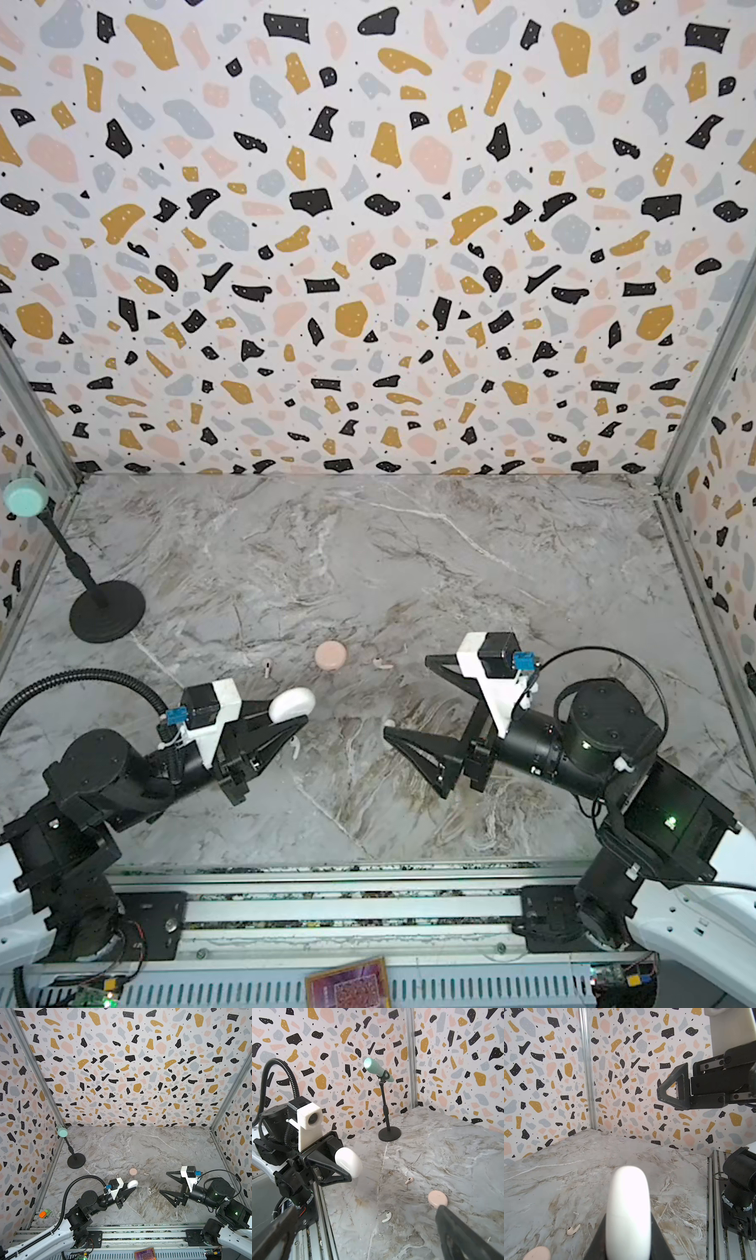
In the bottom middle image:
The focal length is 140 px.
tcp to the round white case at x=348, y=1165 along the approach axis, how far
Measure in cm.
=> about 10.6 centimetres
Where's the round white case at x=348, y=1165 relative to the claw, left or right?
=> left
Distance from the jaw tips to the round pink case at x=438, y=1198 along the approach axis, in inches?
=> about 8.1 inches
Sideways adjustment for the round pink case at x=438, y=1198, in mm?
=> 198 millimetres to the right
